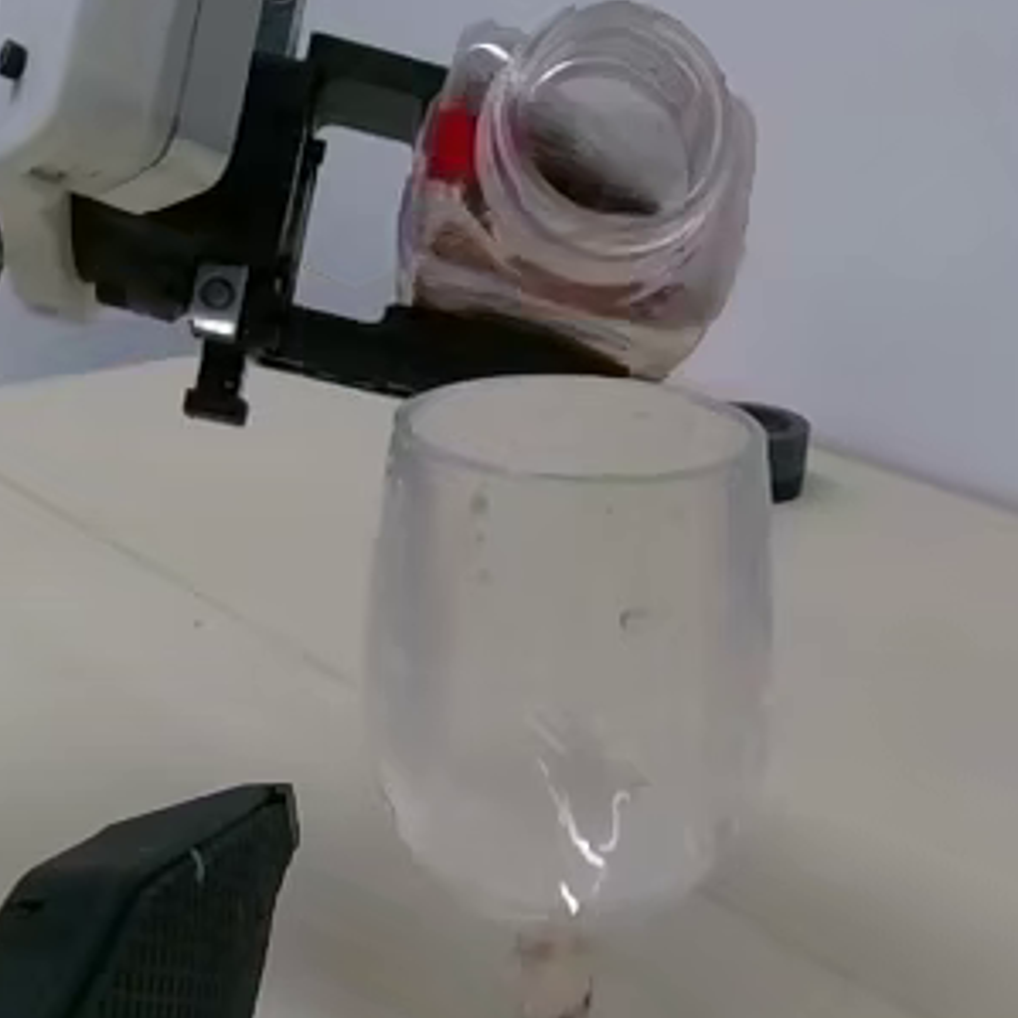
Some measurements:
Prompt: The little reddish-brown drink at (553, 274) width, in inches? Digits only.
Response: 2.1

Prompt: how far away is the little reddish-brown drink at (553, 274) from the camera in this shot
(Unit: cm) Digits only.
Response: 22.1

